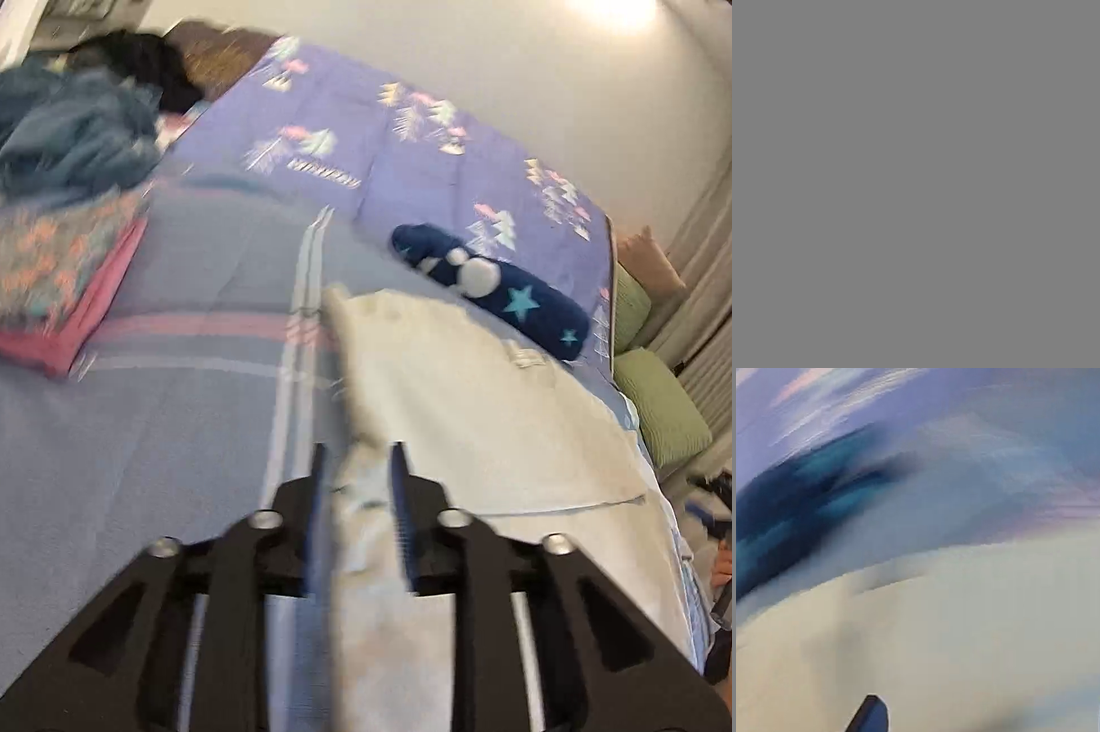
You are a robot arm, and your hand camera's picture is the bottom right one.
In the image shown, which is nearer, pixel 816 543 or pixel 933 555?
pixel 933 555

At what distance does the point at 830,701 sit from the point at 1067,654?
0.14m

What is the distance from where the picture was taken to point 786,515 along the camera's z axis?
37.7 cm

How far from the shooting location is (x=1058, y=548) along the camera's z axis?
223mm

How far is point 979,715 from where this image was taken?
0.17m

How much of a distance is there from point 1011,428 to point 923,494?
0.355 ft

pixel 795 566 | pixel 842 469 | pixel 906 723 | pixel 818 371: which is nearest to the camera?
pixel 906 723

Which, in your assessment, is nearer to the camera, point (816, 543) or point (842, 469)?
point (816, 543)

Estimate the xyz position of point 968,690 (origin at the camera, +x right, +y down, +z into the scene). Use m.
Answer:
(0.023, 0.066, 0.182)

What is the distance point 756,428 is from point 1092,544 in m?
0.82

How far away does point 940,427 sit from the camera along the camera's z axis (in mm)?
554

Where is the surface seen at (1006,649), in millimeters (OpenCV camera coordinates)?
(42, 48, 189)

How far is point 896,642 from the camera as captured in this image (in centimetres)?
22.8

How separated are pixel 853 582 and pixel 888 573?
0.092ft

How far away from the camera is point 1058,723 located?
0.15 m

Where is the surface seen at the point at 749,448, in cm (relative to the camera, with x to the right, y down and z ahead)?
(-37.4, -22.7, 82.6)

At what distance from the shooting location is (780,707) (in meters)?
0.25

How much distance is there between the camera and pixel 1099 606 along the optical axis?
0.18 metres

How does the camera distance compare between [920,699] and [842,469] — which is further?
[842,469]

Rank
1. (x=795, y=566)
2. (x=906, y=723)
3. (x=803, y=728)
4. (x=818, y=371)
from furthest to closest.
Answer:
(x=818, y=371)
(x=795, y=566)
(x=803, y=728)
(x=906, y=723)

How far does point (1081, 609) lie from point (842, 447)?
35.6cm

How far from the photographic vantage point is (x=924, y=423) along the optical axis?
25.65 inches

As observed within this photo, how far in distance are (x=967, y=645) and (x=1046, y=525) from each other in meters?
0.09
